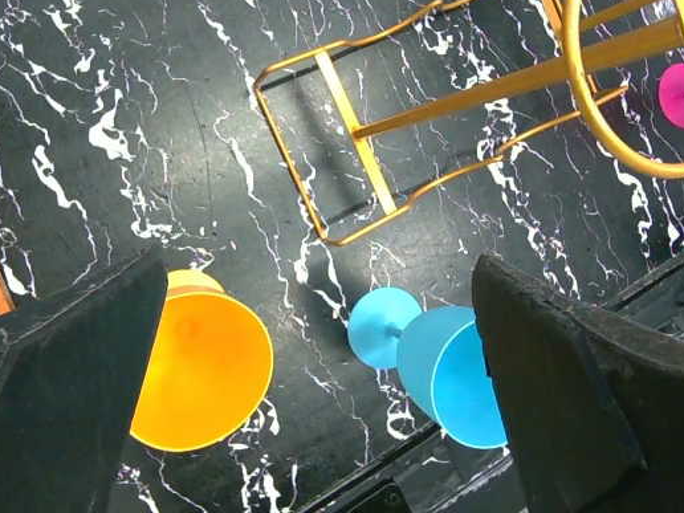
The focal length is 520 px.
Prompt: If I wanted my jaws lined up with the yellow cup seen at (208, 373), how far would I slide sideways in centimeters?
Response: Left by 7.1 cm.

Prompt: Would moving the gripper 2 cm in its pointing direction leave it still before the yellow cup seen at (208, 373)?
Response: Yep.

